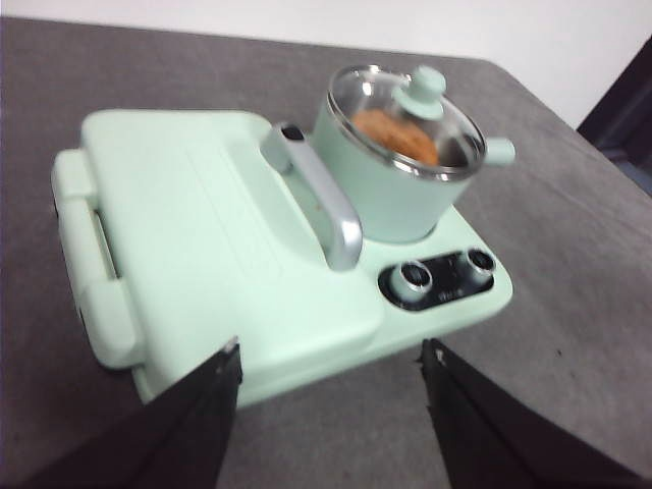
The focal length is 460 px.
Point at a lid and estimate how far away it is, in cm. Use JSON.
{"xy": [424, 97], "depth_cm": 39.6}
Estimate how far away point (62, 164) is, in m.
0.337
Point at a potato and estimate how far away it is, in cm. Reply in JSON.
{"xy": [394, 136], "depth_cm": 41.1}
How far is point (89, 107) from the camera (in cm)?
50.1
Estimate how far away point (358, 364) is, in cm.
36.0
